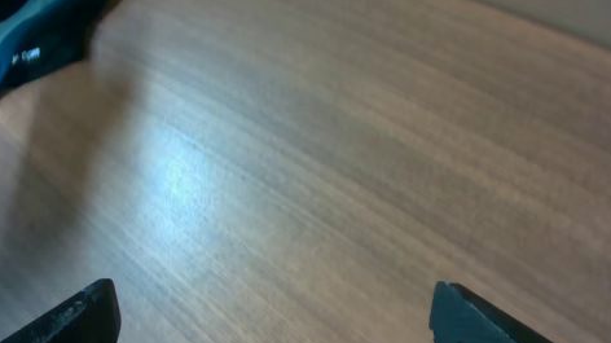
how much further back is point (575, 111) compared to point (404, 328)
5.9 centimeters.
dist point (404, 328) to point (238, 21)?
32.9 centimeters.
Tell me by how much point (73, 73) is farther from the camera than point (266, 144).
5.9 centimeters.
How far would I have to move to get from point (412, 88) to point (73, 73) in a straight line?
34.3 centimeters.
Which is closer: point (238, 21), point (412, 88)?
Point (412, 88).
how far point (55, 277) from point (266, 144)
20.0 centimeters.
